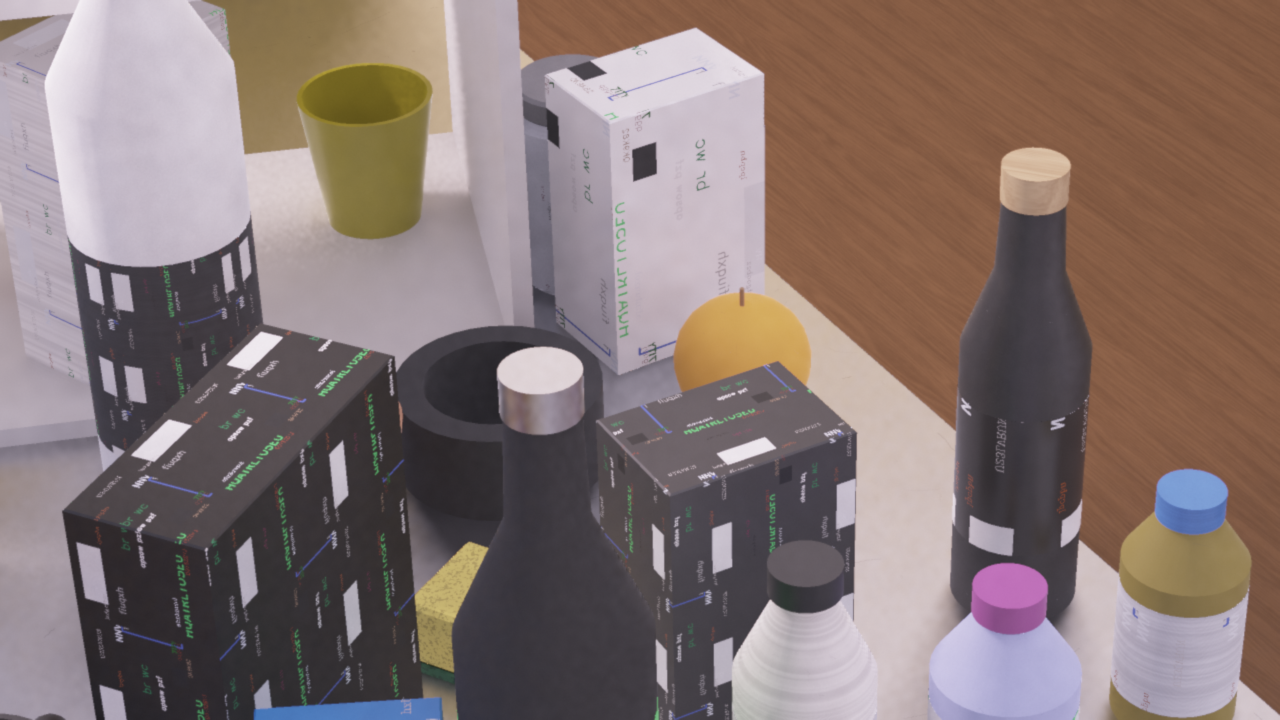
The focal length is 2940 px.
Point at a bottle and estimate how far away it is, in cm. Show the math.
Location: (1180, 607)
Opposite edges: (1117, 591), (1246, 602)
Span in the image = √((1246 − 1117)² + (602 − 591)²) = 129 px
Real span ≈ 5.6 cm
Depth = focal length × real span ÷ span in the image = 2940 × 5.6 ÷ 129 = 127.6 cm
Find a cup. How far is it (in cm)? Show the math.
Location: (368, 145)
Opposite edges: (364, 63), (364, 238)
Span in the image = 238 − 63 = 175 px
Real span ≈ 10.2 cm
Depth = focal length × real span ÷ span in the image = 2940 × 10.2 ÷ 175 = 171.4 cm
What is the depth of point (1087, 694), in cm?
134.1
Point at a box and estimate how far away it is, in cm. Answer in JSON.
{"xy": [721, 515], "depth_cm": 123.0}
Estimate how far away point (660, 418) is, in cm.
125.7
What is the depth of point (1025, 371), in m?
1.309
